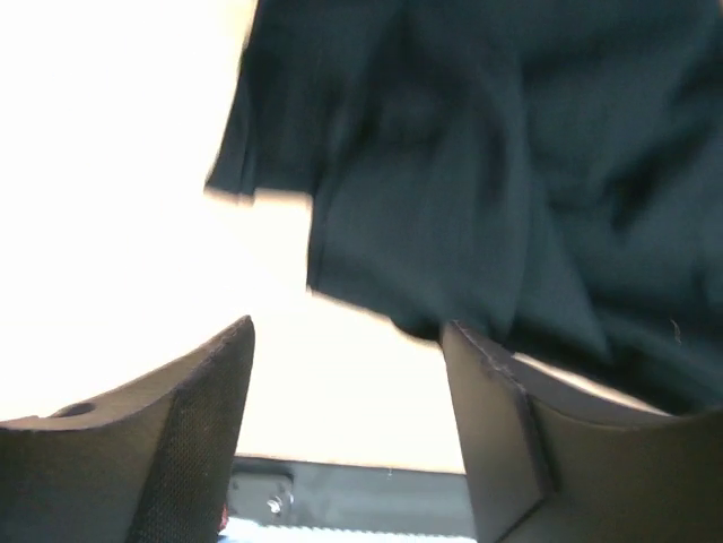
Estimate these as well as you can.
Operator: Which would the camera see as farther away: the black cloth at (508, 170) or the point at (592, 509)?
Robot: the black cloth at (508, 170)
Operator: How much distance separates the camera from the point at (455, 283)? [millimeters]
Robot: 236 millimeters
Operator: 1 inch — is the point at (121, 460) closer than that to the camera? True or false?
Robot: false
